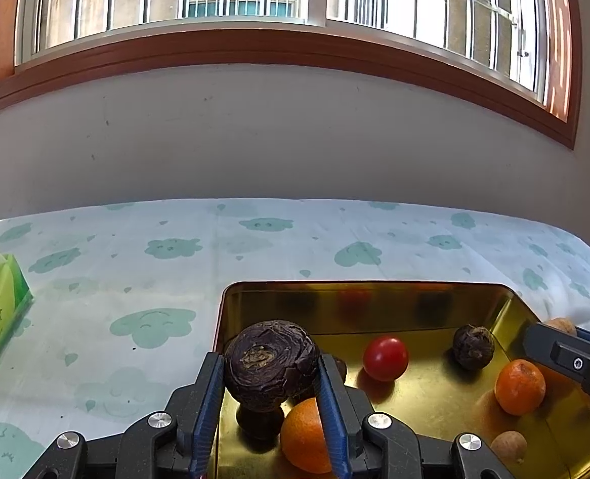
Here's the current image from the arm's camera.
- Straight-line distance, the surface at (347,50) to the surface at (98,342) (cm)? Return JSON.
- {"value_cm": 56.2}
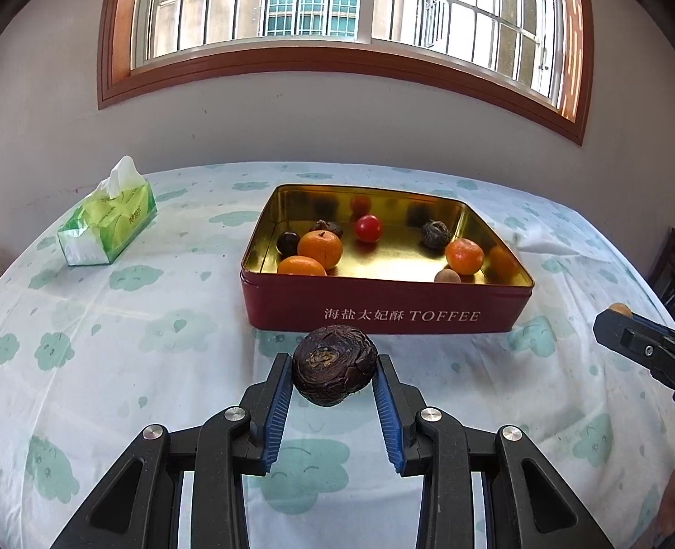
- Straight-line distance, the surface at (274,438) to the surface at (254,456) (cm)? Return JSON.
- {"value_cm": 1.3}
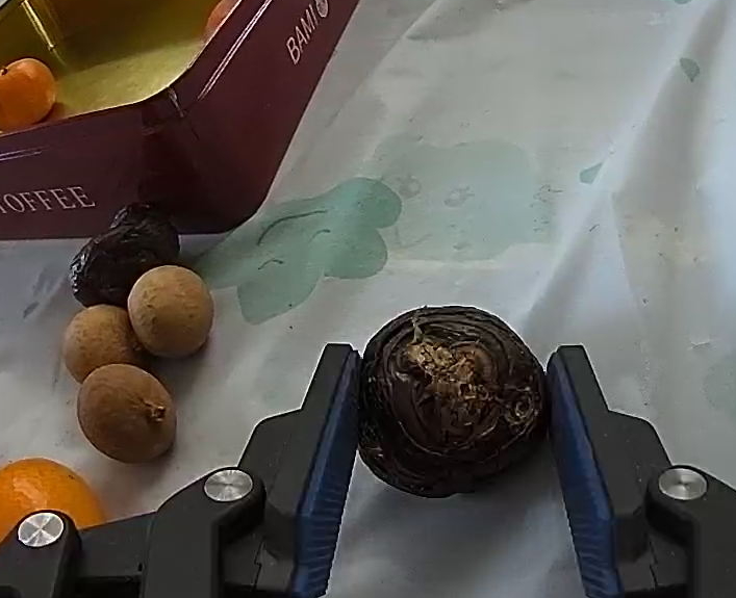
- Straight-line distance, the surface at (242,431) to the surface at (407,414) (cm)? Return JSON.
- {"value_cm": 5.5}
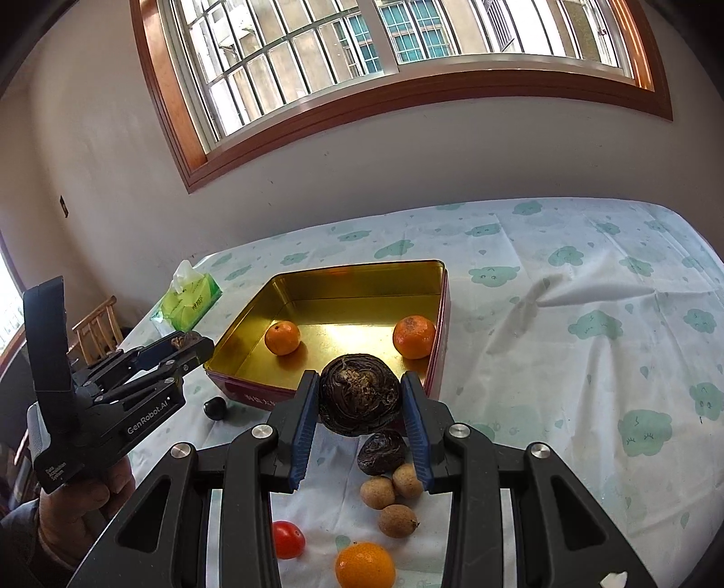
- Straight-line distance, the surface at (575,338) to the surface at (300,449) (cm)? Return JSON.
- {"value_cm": 26.2}
